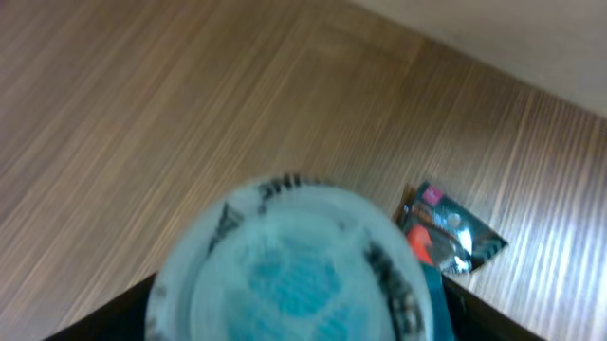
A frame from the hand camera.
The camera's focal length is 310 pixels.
The camera is separated from point column 155, row 26 by 30.3 centimeters.
From the look of it, point column 541, row 128 is 29.8 centimeters from the camera.
The distance between the camera and point column 564, row 95 comes out to 30.7 centimeters.
Seen from the camera, point column 450, row 80 lies at a depth of 30.5 centimeters.
